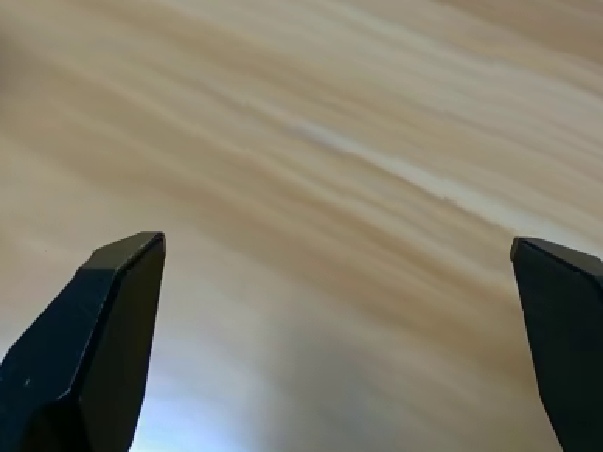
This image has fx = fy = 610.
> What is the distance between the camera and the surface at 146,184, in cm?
About 22.9 cm.
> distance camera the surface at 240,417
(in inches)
About 7.4 in.
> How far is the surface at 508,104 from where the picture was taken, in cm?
About 23.0 cm.
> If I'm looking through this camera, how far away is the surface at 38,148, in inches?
About 9.5 in.
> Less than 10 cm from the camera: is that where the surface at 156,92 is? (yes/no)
No.
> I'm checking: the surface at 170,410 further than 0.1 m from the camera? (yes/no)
Yes.
